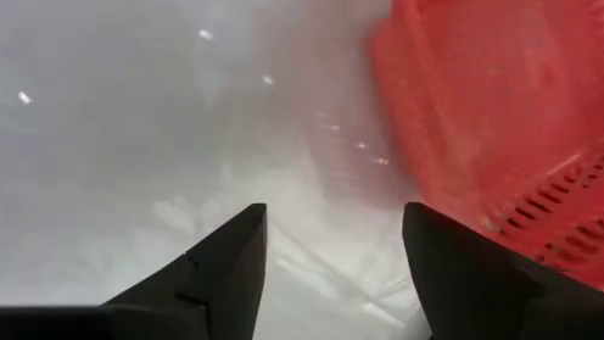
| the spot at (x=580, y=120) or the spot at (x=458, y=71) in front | the spot at (x=458, y=71) |
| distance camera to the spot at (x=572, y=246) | 16 cm |
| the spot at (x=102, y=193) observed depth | 13 cm |
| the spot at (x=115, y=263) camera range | 14 cm |
